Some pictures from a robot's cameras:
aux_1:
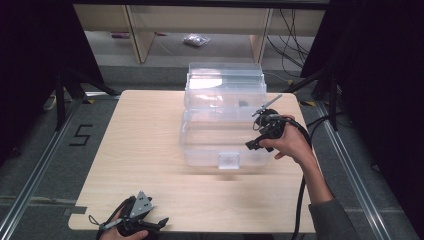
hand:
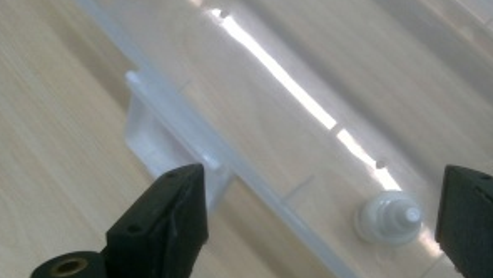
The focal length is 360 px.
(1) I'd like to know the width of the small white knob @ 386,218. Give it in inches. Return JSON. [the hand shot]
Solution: {"value_in": 1.8}
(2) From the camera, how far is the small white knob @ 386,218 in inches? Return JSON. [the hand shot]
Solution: {"value_in": 9.8}
